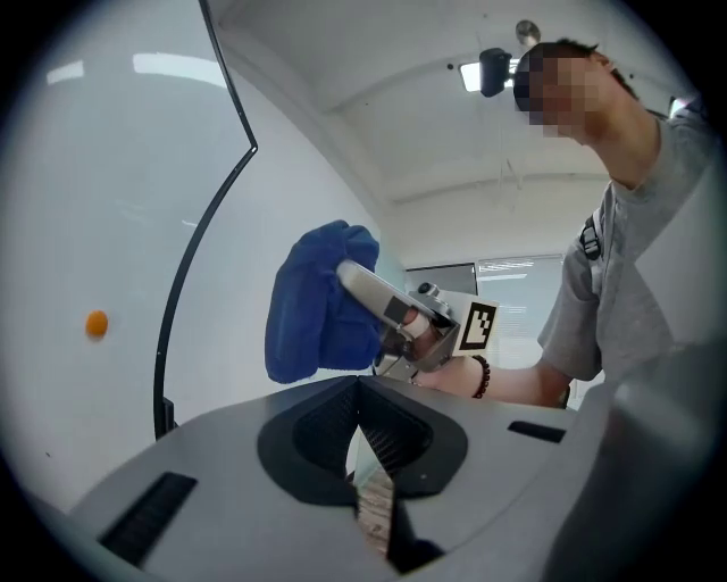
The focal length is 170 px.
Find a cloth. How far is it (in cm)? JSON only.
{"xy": [319, 300], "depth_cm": 14.3}
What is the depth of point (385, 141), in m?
1.636
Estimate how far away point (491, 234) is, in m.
1.871
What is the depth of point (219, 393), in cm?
47.9
